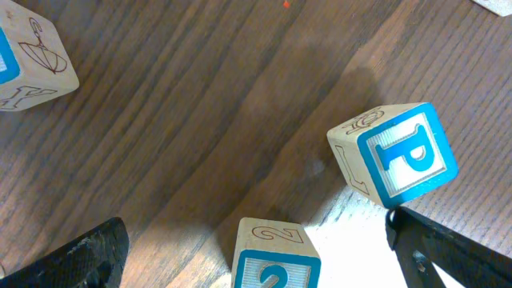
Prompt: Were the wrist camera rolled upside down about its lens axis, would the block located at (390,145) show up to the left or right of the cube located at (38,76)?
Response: left

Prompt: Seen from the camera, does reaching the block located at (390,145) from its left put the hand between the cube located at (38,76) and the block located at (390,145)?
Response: yes

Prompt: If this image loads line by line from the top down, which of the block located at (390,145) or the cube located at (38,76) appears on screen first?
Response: the cube

